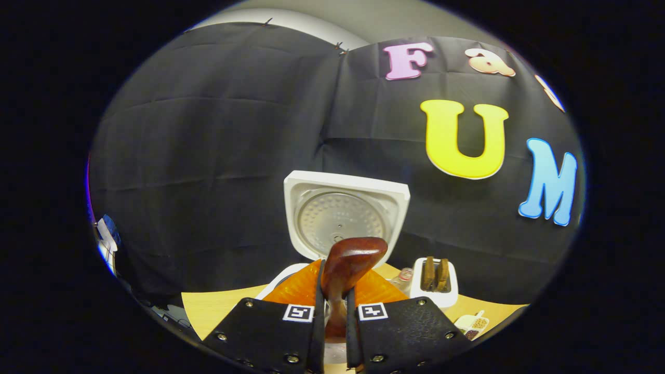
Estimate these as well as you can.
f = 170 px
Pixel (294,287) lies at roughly 0.092 m from the camera.
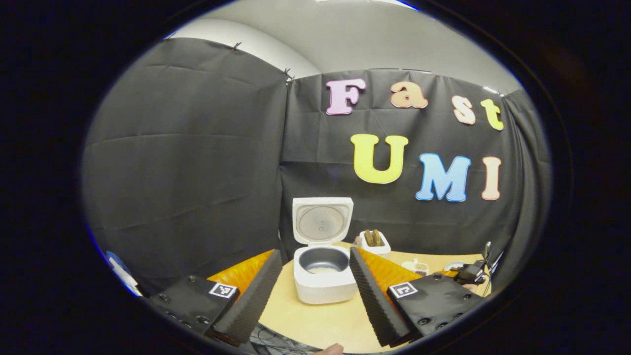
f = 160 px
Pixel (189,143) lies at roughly 0.571 m from the camera.
